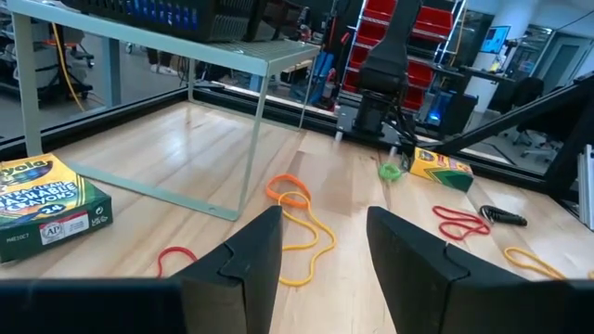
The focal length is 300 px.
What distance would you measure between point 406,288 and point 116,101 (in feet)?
9.388

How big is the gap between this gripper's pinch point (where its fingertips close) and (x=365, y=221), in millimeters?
247

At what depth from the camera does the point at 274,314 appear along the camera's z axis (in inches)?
8.25

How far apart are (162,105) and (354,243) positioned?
0.409m

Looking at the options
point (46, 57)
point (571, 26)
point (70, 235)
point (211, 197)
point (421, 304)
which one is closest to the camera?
point (421, 304)

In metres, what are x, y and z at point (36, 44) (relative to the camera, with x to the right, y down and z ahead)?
(-1.838, -0.878, 2.081)

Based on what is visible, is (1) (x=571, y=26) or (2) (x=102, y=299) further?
(1) (x=571, y=26)

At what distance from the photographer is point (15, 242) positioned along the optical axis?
0.194 meters

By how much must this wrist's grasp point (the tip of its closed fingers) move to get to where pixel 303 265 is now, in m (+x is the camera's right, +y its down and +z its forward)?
(-0.006, 0.064, 0.149)

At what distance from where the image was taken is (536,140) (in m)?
3.852

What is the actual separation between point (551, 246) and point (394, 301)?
1.426 feet

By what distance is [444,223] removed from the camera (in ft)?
1.243

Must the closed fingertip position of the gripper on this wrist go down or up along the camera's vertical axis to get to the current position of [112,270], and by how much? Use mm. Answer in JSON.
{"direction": "down", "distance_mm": 53}

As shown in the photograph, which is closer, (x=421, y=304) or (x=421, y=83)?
(x=421, y=304)

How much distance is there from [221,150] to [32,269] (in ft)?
0.834

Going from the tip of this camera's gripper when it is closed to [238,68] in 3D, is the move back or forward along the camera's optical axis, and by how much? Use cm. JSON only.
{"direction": "forward", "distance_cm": 12.4}

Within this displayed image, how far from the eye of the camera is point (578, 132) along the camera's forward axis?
51.6cm

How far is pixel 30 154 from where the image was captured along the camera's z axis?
11.84 inches

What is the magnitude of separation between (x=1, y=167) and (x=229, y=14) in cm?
22.9

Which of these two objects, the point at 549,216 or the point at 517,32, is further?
the point at 517,32

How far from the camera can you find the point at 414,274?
0.233 ft

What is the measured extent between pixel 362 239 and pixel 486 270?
256 millimetres

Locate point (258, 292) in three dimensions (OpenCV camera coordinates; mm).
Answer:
(-10, 29, 71)

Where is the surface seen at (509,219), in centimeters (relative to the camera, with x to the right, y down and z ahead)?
(29.2, 6.9, 41.4)

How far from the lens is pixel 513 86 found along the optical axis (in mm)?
3498

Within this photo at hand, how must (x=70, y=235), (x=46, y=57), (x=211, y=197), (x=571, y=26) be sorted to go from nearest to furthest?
(x=70, y=235)
(x=211, y=197)
(x=46, y=57)
(x=571, y=26)

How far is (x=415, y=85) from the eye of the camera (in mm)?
3575
